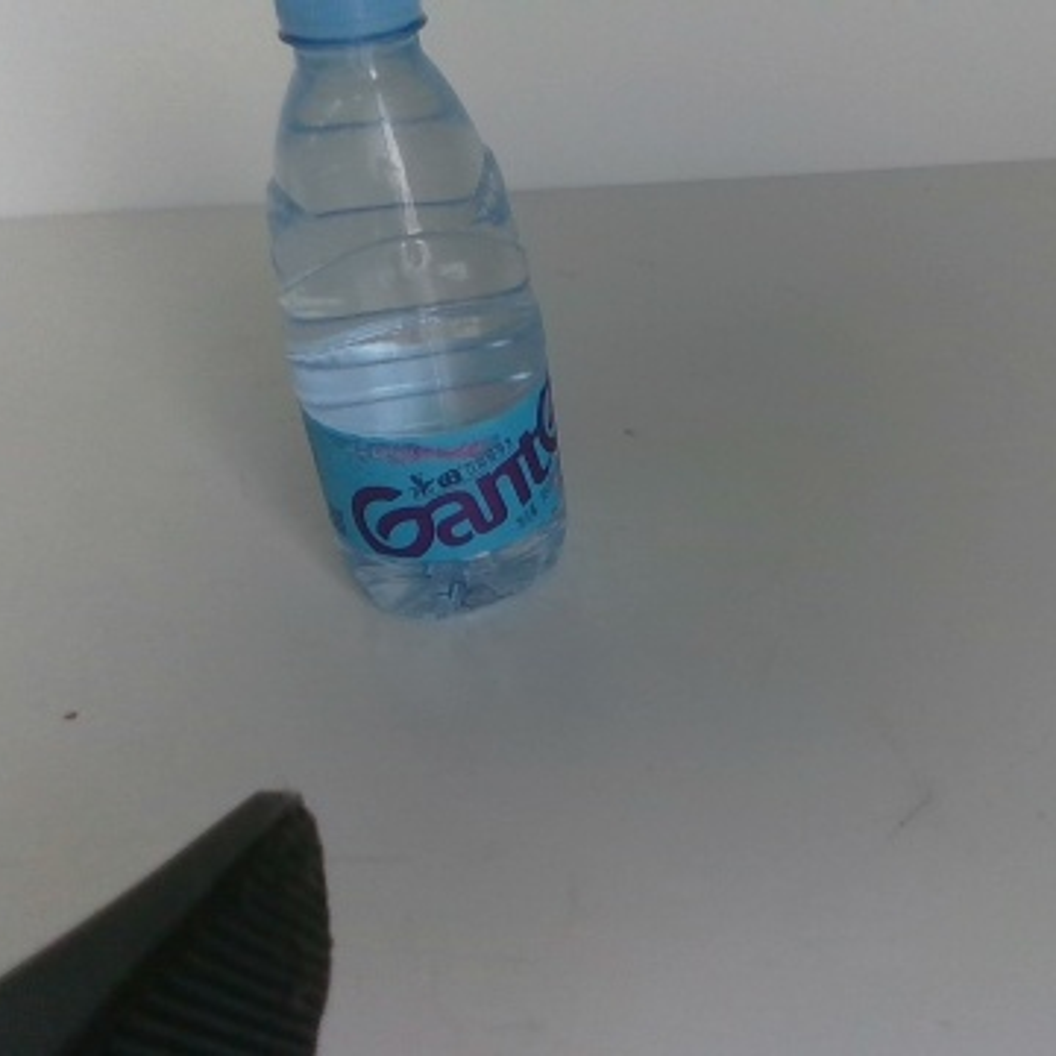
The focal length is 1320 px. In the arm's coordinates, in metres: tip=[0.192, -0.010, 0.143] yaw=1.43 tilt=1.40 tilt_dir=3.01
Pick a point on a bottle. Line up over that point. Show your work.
Bottle: pixel (400, 262)
Going straight down, the gripper lands: below the image
Offset right in the image ≈ -0.068 m
Offset up in the image ≈ 0.217 m
Image right, in the arm's axes = (cos(yaw), sin(yaw)) = (cos(1.43), sin(1.43)) = (0.140, 0.990)
Image up, in the arm's axes = (-sin(yaw), cos(yaw)) = (-0.990, 0.140)
Move = offset right × image right + offset up × image up = -0.068 × (0.140, 0.990) + 0.217 × (-0.990, 0.140) = (-0.224, -0.037) m
New position = tip + move = (0.192, -0.010) + (-0.224, -0.037) = (-0.032, -0.047) m
Distance to move = √((-0.224)² + (-0.037)²) = 0.227 m
Lined up before moving (within 0.02 m)? 0.227 ≥ 0.02, so no
